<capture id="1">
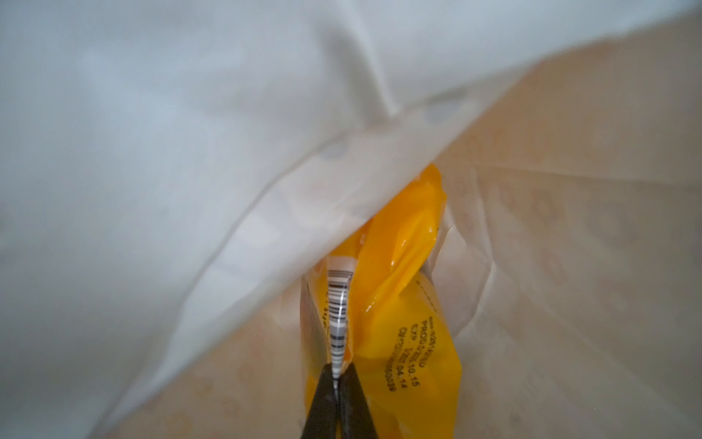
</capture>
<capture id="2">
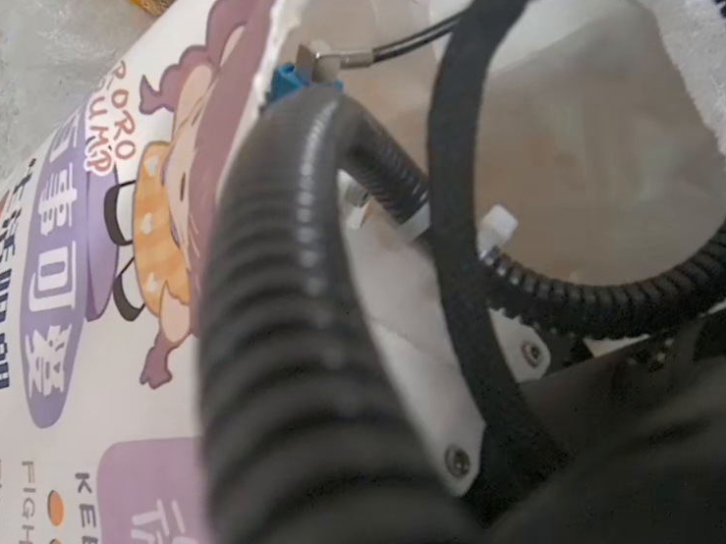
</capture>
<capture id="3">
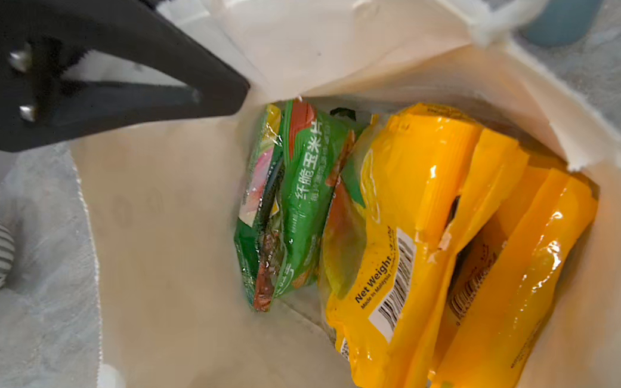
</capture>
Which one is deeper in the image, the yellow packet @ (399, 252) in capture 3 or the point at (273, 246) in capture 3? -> point at (273, 246) in capture 3
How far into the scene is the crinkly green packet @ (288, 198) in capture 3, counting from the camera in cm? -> 25.8
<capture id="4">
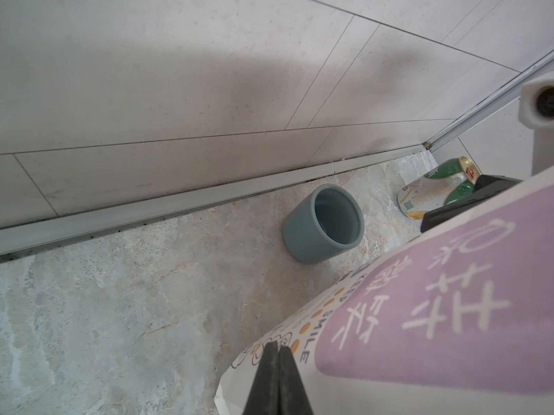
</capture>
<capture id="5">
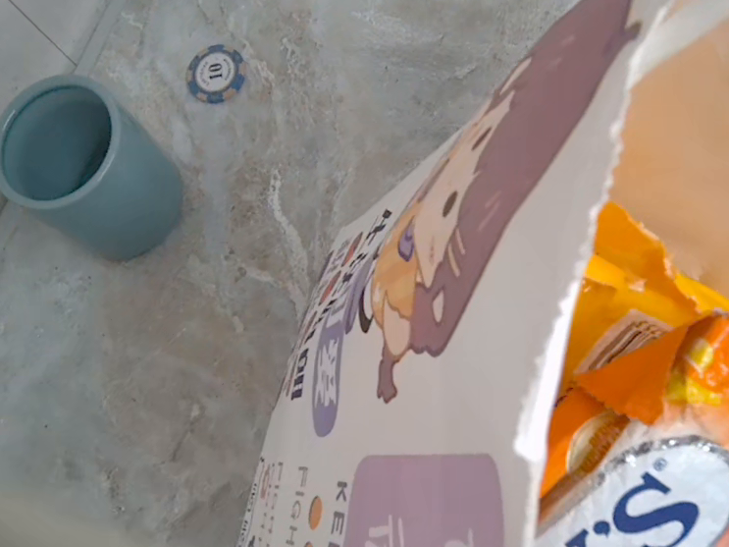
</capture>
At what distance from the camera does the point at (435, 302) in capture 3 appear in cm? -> 16.6
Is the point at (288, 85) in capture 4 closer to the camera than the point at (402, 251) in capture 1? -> No.
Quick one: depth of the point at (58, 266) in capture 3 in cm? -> 48.8
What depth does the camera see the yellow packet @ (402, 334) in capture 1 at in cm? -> 9.5
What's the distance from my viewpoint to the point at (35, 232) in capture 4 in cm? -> 19.8
